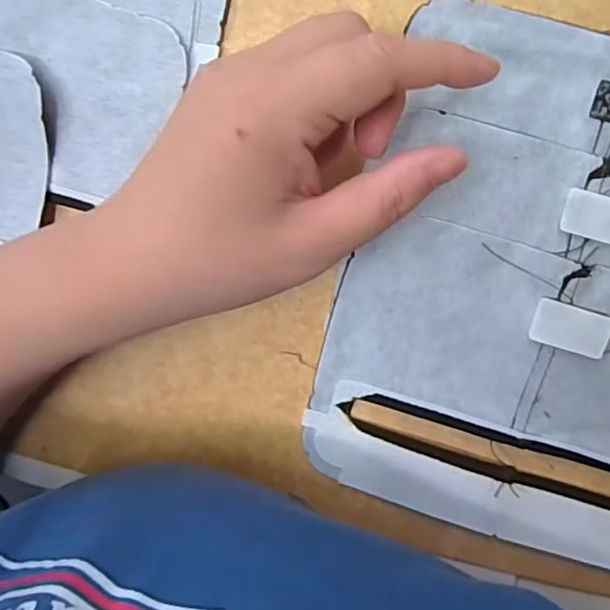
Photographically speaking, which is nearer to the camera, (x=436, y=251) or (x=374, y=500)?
(x=436, y=251)

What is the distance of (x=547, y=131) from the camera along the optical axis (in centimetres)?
23.3

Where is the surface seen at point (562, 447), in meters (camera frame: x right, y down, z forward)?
(0.114, 0.061, 0.268)

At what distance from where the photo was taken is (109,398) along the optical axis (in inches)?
11.37

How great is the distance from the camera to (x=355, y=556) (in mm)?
242

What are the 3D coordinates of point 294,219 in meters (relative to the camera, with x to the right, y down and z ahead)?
(-0.003, -0.027, 0.177)

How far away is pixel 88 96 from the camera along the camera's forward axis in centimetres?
24.1

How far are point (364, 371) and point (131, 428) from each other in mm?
112

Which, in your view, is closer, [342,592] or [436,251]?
[342,592]

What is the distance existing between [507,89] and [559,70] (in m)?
0.023

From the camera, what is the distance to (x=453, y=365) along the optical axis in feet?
0.871

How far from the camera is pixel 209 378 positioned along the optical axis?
0.284m

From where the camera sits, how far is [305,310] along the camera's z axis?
0.881 feet

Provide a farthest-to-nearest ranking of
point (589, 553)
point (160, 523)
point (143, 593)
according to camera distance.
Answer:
point (589, 553) → point (160, 523) → point (143, 593)

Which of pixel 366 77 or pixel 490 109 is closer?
pixel 366 77

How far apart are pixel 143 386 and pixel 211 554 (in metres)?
0.092

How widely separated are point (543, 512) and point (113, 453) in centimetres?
20.0

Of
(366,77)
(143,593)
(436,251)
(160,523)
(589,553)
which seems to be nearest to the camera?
(366,77)

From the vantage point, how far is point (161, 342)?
28.0 cm

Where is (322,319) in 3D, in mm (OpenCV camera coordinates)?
(9, 5, 270)

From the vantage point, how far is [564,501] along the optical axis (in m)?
0.284

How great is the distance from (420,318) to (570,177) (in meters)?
0.088

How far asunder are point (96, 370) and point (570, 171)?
0.228 metres
